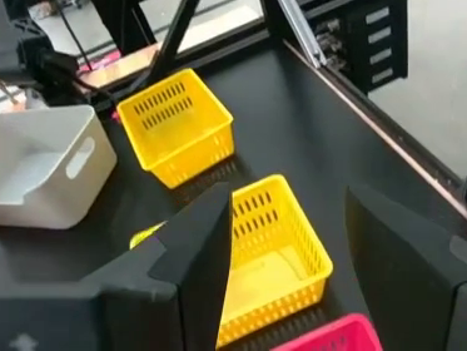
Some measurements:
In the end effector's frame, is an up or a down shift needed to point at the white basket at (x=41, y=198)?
down
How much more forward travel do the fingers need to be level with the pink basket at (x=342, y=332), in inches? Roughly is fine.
4
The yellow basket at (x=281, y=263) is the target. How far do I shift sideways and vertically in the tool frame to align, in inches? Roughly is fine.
right 1, then down 8
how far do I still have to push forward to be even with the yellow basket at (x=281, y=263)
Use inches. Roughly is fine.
9
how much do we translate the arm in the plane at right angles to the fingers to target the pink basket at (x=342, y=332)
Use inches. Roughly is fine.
right 2, then down 6
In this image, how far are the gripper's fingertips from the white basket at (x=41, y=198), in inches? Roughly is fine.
16
